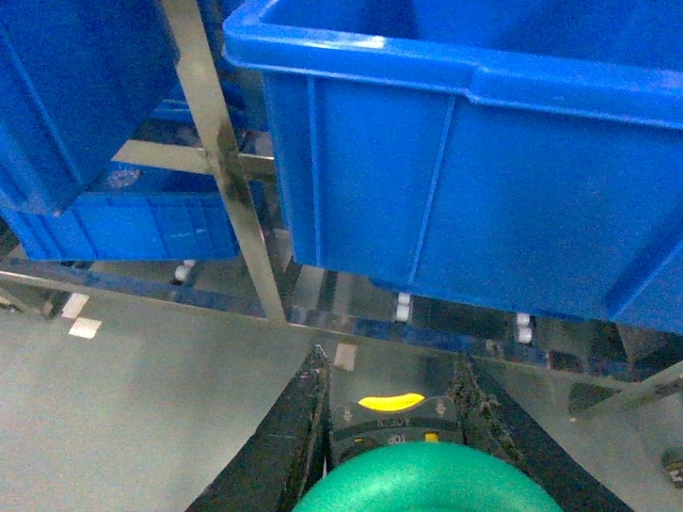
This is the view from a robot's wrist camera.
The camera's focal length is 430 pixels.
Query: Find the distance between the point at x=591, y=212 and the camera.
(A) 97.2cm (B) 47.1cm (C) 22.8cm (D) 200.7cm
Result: C
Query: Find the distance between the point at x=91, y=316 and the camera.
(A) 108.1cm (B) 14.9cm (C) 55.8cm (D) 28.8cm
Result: A
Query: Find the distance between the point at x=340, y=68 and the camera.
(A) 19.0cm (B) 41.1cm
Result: A
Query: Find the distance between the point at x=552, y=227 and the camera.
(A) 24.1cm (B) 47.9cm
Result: A
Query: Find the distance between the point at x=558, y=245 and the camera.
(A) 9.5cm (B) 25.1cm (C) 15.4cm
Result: B
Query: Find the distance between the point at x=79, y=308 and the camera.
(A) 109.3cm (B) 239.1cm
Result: A
